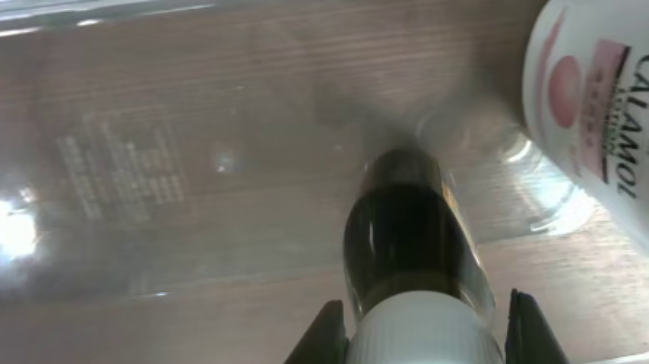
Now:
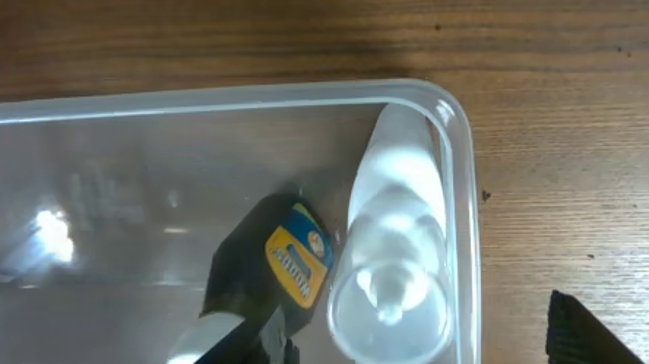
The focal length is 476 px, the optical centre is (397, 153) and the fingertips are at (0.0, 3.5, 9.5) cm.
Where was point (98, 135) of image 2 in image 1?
[102, 69]
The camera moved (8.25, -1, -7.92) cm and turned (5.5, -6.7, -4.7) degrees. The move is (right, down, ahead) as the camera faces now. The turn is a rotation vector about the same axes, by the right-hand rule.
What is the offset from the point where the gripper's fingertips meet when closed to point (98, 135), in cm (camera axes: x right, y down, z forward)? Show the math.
Match in image 1: (102, 69)
Lens distortion: small
Without the rotation = (102, 69) rotated by (-5.5, 6.7, 4.7) degrees = (183, 99)
Shift in x = 183 - 98 = 85 px
Pixels from centre = 183 - 397 = -214 px
Depth = (focal length * move right - pixels from centre * move ahead) / shift = (476 * 8.25 - (-214) * (-7.92)) / 85 = (3927 - 1694.88) / 85 = 2232.12 / 85 = 26.3 cm
Right of the camera: about -16.7 cm
Down from the camera: about -1.0 cm
Offset = (right, down, depth) - fingertips = (-16.7, -1.0, 26.3) - (0.0, 3.5, 9.5) = (-16.7, -4.5, 16.8) cm
Between the fingers? no
